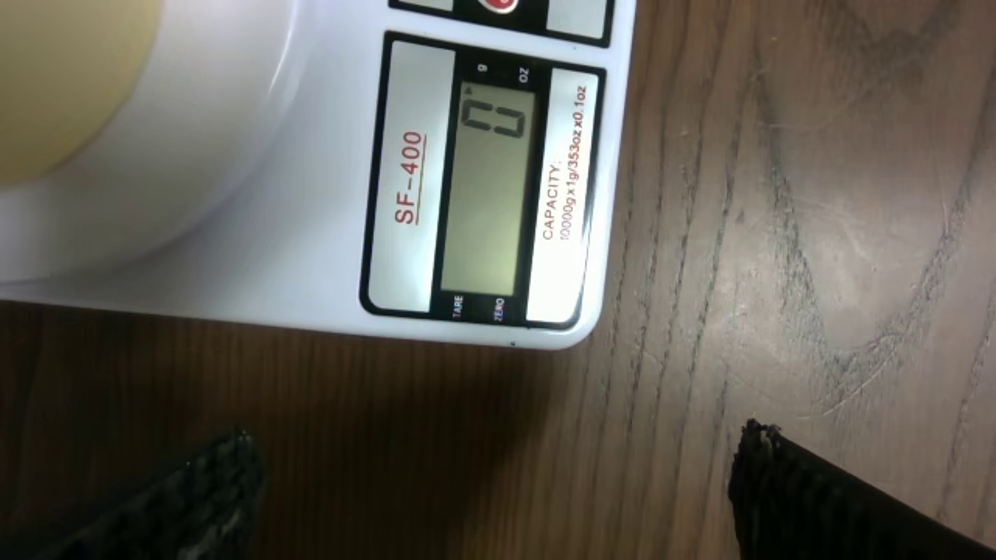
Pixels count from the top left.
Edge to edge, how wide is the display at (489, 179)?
19 millimeters.
